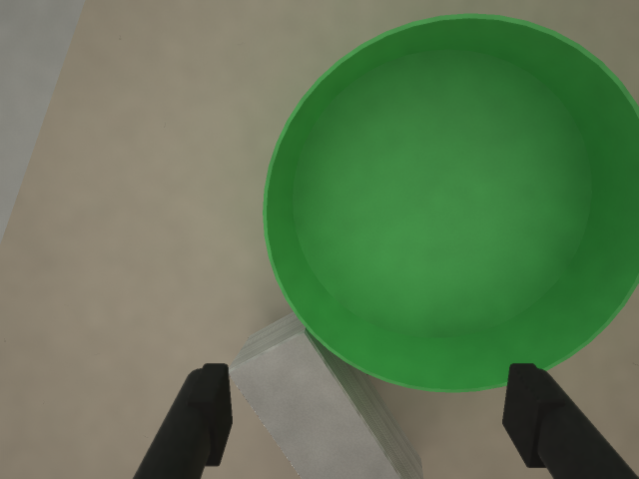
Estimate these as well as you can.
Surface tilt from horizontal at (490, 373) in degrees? 89
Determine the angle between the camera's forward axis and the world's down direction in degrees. 16
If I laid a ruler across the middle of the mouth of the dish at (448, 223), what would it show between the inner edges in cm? 12
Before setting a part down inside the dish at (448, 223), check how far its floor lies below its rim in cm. 4
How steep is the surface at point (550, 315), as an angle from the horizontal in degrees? 87
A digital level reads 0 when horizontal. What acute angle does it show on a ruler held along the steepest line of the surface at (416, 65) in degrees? 0
